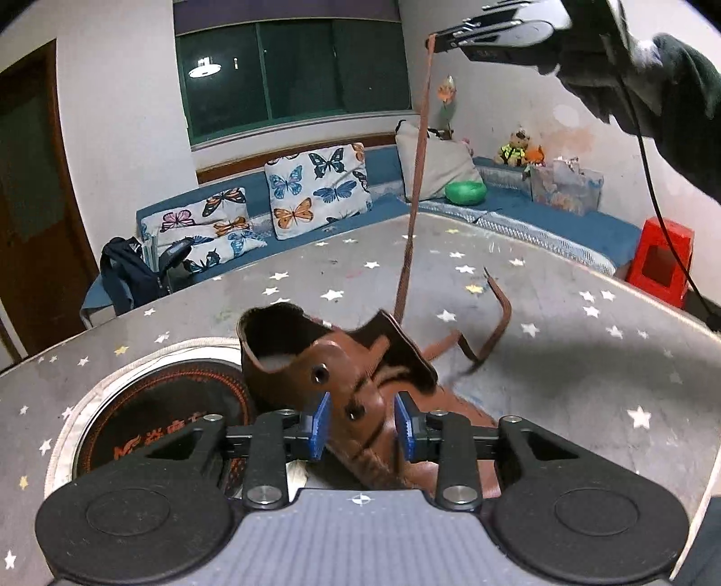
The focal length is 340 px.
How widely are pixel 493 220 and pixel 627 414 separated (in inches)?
65.03

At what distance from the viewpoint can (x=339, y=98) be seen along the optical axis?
252.6 cm

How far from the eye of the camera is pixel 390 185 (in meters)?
2.157

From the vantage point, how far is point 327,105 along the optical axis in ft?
8.246

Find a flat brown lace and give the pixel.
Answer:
(416,180)

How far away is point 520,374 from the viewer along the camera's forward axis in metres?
0.280

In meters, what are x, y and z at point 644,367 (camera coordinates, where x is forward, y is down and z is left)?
(0.250, 0.051, -0.290)

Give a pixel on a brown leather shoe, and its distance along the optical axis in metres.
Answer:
[342, 378], 0.179 metres

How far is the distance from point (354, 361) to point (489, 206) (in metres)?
1.923

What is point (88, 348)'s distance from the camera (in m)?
0.410

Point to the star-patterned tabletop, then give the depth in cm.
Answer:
(563, 325), 33.0 cm

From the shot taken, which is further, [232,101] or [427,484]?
[232,101]

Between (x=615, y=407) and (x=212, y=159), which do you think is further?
(x=212, y=159)

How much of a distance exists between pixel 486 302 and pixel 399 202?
1.887 m

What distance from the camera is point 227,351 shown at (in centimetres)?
37.2

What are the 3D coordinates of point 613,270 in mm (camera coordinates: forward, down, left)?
(1092, -196, -1040)

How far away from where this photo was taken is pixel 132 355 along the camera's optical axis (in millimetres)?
380

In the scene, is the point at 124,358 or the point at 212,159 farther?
the point at 212,159

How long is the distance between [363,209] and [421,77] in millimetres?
1815

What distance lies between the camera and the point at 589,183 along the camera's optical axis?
1475mm
